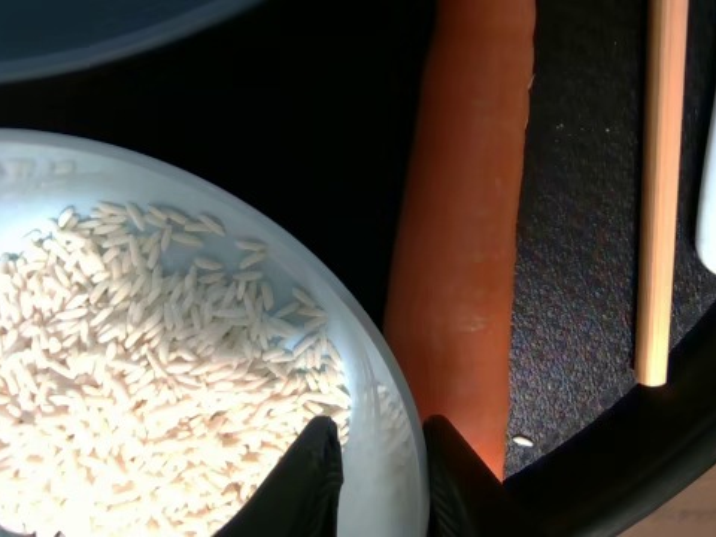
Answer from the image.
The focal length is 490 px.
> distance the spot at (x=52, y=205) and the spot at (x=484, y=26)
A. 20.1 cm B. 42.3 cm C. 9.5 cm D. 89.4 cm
C
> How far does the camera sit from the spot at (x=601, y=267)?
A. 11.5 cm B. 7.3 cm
A
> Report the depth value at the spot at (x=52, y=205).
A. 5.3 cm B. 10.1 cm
B
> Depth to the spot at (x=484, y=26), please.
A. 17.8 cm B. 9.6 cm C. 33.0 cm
B
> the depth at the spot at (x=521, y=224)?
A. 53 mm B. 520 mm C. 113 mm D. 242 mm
C
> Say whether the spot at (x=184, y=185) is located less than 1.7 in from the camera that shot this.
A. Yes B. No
B
